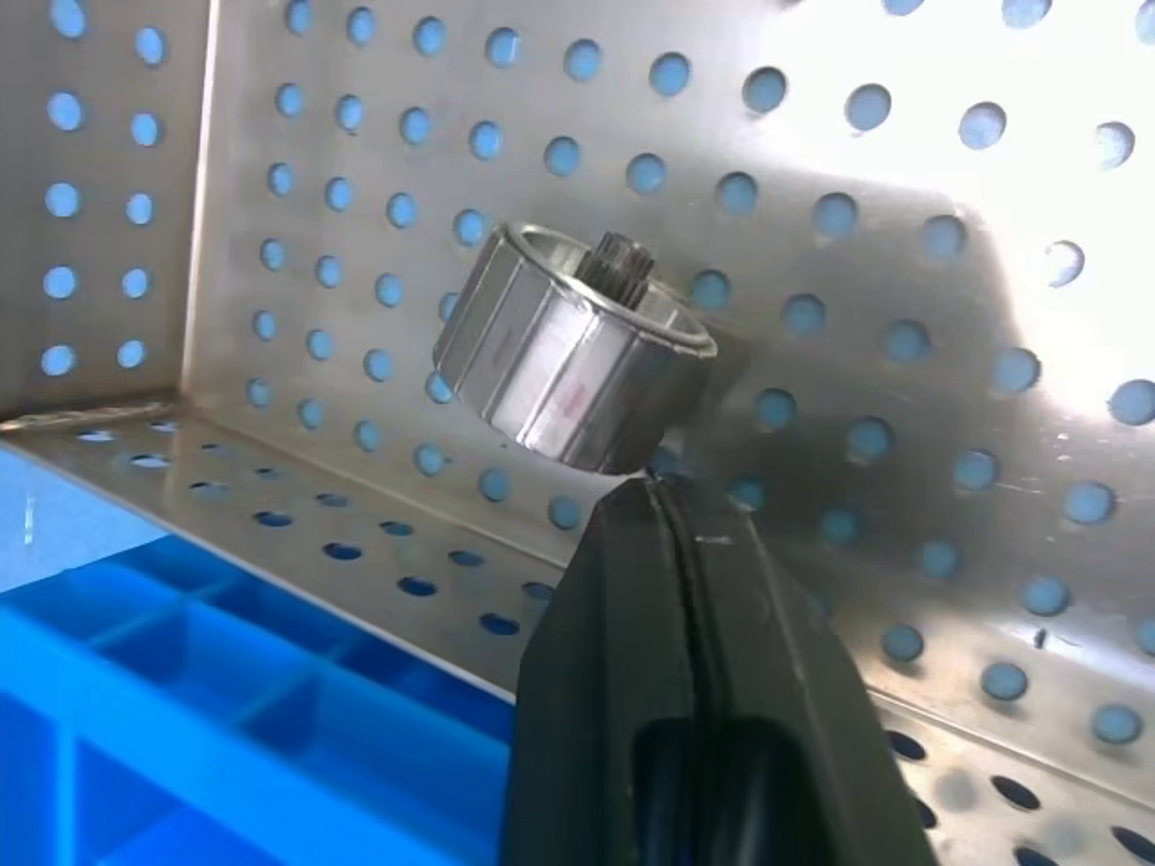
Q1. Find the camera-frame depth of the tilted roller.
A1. 3 in.

